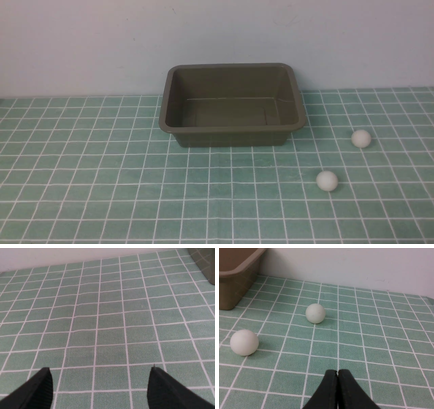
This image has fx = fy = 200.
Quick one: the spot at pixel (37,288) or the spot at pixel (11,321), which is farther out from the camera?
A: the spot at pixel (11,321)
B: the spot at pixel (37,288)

B

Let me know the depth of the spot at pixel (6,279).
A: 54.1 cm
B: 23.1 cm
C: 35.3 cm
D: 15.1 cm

A

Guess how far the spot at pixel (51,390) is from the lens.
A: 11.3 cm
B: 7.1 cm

A

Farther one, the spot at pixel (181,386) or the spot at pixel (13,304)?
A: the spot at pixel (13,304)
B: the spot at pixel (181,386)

A

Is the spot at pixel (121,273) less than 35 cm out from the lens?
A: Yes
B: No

B

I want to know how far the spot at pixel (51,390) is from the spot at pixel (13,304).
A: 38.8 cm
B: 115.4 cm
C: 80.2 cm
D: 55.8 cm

A

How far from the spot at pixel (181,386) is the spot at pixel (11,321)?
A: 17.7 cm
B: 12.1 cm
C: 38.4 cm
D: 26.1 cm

C

